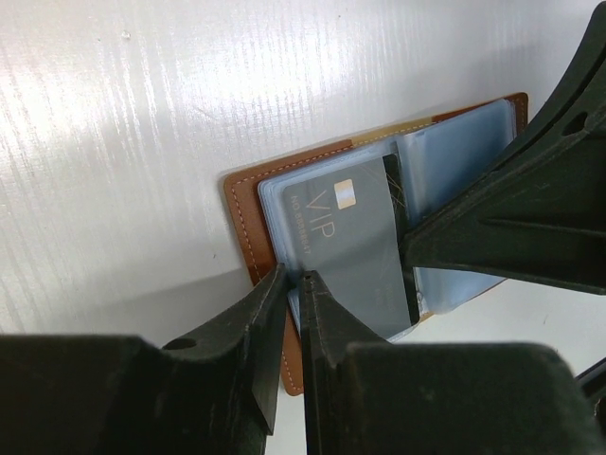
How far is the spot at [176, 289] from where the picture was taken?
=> The spot at [176, 289] sits about 14.1 cm away.
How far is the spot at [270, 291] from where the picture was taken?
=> The spot at [270, 291] sits about 11.8 cm away.
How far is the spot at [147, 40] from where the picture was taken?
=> The spot at [147, 40] sits about 12.1 cm away.
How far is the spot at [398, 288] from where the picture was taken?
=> The spot at [398, 288] sits about 17.8 cm away.
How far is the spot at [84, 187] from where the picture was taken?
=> The spot at [84, 187] sits about 12.1 cm away.
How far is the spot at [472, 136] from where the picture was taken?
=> The spot at [472, 136] sits about 17.5 cm away.
